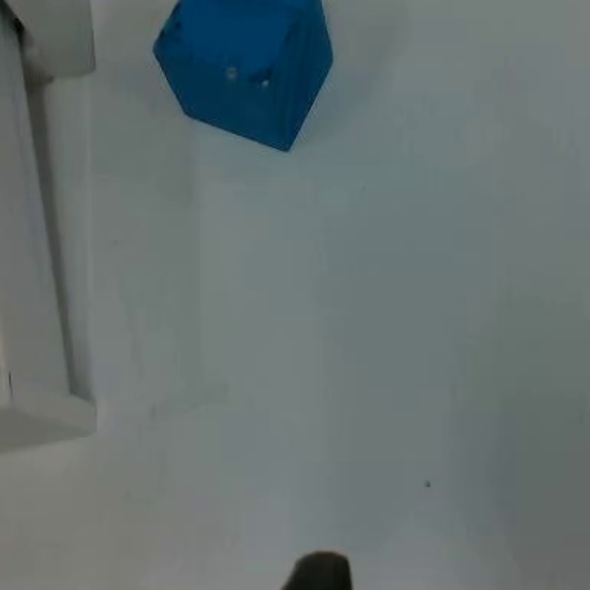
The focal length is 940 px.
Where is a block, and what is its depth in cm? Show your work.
Position in the image: (242, 60)
Endpoints: (168, 17), (324, 80)
Span in the image = sqrt((324 - 168)^2 + (80 - 17)^2) = 168 px
Real span ≈ 6.9 cm
Distance from the camera = focal length * real span / span in the image = 940 * 6.9 / 168 = 38.6 cm
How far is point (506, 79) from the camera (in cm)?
40.1
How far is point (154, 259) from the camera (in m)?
0.387
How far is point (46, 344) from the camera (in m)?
0.357
